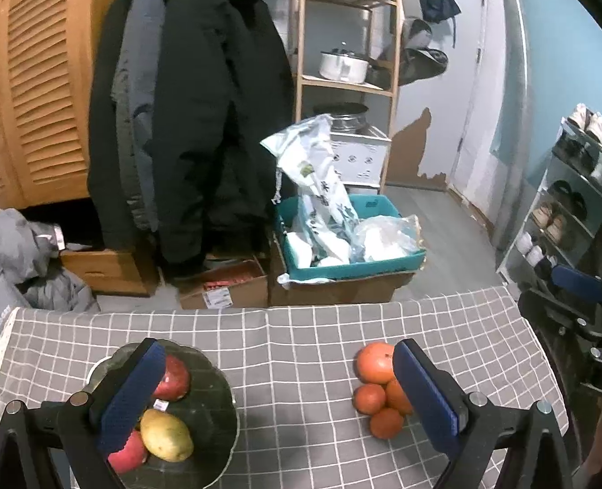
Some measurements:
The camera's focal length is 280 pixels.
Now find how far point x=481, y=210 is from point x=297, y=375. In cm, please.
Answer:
183.0cm
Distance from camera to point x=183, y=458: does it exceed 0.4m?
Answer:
nope
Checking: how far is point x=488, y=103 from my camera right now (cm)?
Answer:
131.1cm
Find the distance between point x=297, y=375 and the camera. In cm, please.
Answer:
36.6cm
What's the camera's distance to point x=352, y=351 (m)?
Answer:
0.419m
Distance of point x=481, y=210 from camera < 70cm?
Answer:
nope
